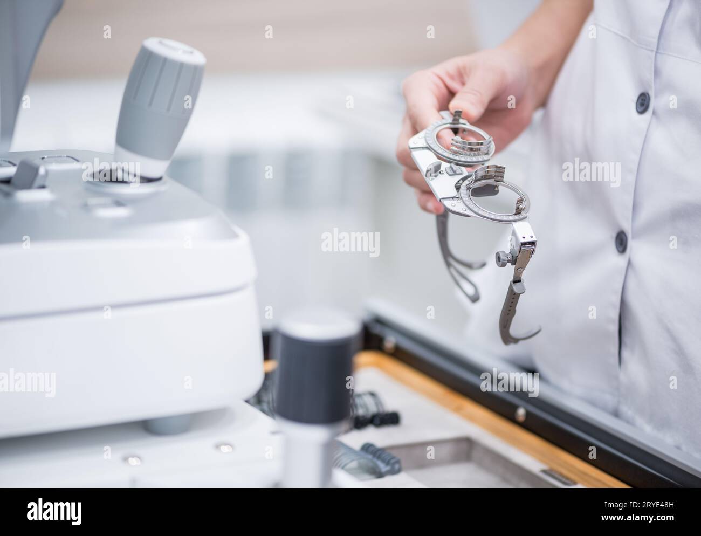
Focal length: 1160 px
What distance is the metal lens holder from the camera at? Somewhere near 79.8 cm.
Could you estimate how far the spot at column 389, row 432 is from the camera? Its depth is about 99.5 cm.
Which is the more faraway one, the spot at column 336, row 410 or the spot at column 556, row 233? The spot at column 556, row 233 is more distant.
how far away is the spot at column 563, row 344 from the camera in this shot 106.5 cm.
Give the 3D distance separating the spot at column 556, row 233 and the metal lens holder at column 461, row 200. It comes to 29.7 cm.
